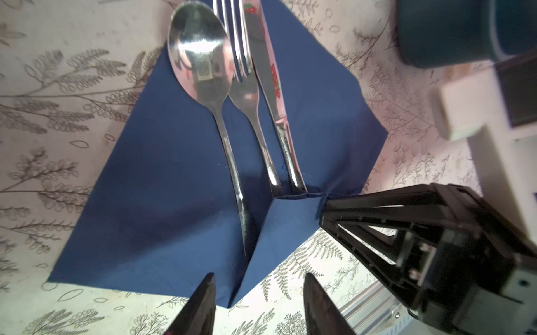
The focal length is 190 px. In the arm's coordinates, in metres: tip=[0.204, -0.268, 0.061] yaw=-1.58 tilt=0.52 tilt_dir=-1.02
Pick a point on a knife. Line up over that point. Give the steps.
Knife: at (261, 50)
Where the gripper would land: (227, 235)
Gap right in the image ≈ 0.026 m
Gap up in the image ≈ 0.120 m
Image right, in the arm's axes = (cos(yaw), sin(yaw)) = (cos(-1.58), sin(-1.58)) = (-0.009, -1.000)
Image up, in the arm's axes = (-sin(yaw), cos(yaw)) = (1.000, -0.009)
Move = gap right × image right + gap up × image up = 0.026 × (-0.009, -1.000) + 0.120 × (1.000, -0.009) = (0.120, -0.027) m
Target = tip + move = (0.204, -0.268) + (0.120, -0.027) = (0.324, -0.295) m
Length of the move = √(0.120² + (-0.027)²) = 0.123 m
Already lined up (within 0.02 m)? 0.123 ≥ 0.02, so no
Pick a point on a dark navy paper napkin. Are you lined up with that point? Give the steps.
Dark navy paper napkin: at (157, 232)
Where the gripper would land: (227, 235)
Gap right in the image ≈ -0.045 m
Gap up in the image ≈ 0.014 m
Image right, in the arm's axes = (cos(yaw), sin(yaw)) = (cos(-1.58), sin(-1.58)) = (-0.009, -1.000)
Image up, in the arm's axes = (-sin(yaw), cos(yaw)) = (1.000, -0.009)
Move = gap right × image right + gap up × image up = -0.045 × (-0.009, -1.000) + 0.014 × (1.000, -0.009) = (0.014, 0.045) m
Target = tip + move = (0.204, -0.268) + (0.014, 0.045) = (0.218, -0.223) m
Length of the move = √(0.014² + 0.045²) = 0.047 m
Lined up (within 0.02 m)? 0.047 ≥ 0.02, so no
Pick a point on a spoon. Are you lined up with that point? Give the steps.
Spoon: at (200, 51)
Where the gripper would land: (227, 235)
Gap right in the image ≈ -0.015 m
Gap up in the image ≈ 0.111 m
Image right, in the arm's axes = (cos(yaw), sin(yaw)) = (cos(-1.58), sin(-1.58)) = (-0.009, -1.000)
Image up, in the arm's axes = (-sin(yaw), cos(yaw)) = (1.000, -0.009)
Move = gap right × image right + gap up × image up = -0.015 × (-0.009, -1.000) + 0.111 × (1.000, -0.009) = (0.111, 0.014) m
Target = tip + move = (0.204, -0.268) + (0.111, 0.014) = (0.315, -0.254) m
Length of the move = √(0.111² + 0.014²) = 0.112 m
Lined up (within 0.02 m)? 0.112 ≥ 0.02, so no
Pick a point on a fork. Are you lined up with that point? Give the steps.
Fork: at (245, 87)
Where the gripper would land: (227, 235)
Gap right in the image ≈ 0.014 m
Gap up in the image ≈ 0.098 m
Image right, in the arm's axes = (cos(yaw), sin(yaw)) = (cos(-1.58), sin(-1.58)) = (-0.009, -1.000)
Image up, in the arm's axes = (-sin(yaw), cos(yaw)) = (1.000, -0.009)
Move = gap right × image right + gap up × image up = 0.014 × (-0.009, -1.000) + 0.098 × (1.000, -0.009) = (0.098, -0.015) m
Target = tip + move = (0.204, -0.268) + (0.098, -0.015) = (0.302, -0.283) m
Length of the move = √(0.098² + (-0.015)²) = 0.099 m
Lined up (within 0.02 m)? 0.099 ≥ 0.02, so no
